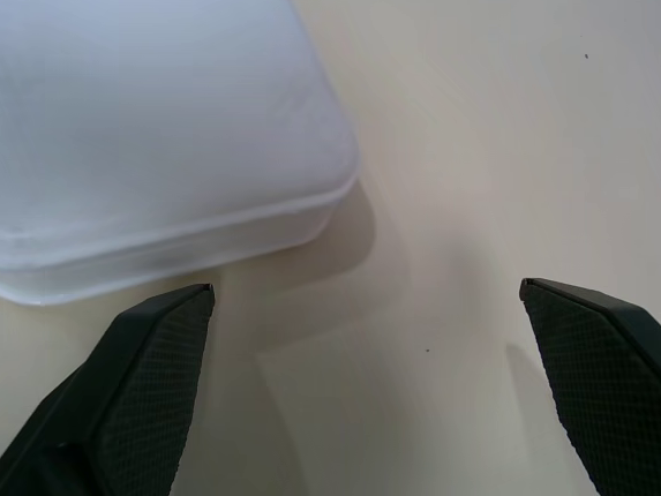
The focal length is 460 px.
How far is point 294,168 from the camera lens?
0.096 meters

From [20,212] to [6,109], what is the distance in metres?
0.021

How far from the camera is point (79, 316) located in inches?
3.79

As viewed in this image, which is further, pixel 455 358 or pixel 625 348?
pixel 455 358

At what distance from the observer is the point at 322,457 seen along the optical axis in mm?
98

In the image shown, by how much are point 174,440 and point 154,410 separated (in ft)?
0.036

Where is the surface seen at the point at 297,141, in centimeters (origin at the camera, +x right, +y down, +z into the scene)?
(-0.7, -2.3, 9.8)

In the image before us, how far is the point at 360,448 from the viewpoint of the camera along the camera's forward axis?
10.1cm

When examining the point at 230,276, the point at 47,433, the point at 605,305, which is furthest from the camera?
the point at 230,276

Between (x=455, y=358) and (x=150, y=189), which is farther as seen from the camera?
(x=455, y=358)

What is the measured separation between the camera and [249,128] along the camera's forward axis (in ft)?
0.312

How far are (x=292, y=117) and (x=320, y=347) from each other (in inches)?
2.12

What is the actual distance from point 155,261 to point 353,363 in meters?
0.051

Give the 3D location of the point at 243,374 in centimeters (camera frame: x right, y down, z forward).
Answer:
(-1.9, 2.8, 10.1)

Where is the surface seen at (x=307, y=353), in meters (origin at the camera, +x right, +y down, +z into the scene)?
(-0.005, 0.025, 0.107)

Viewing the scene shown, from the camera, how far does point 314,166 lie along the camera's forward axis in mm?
98

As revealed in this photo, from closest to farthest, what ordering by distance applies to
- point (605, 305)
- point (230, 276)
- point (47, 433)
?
point (47, 433)
point (605, 305)
point (230, 276)

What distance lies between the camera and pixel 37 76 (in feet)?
0.286

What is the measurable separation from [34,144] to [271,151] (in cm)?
4.3

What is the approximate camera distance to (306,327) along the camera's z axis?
110 mm

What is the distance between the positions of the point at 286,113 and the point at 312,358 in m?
0.056

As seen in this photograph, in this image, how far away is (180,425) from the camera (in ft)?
0.258

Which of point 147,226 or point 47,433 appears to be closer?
point 47,433
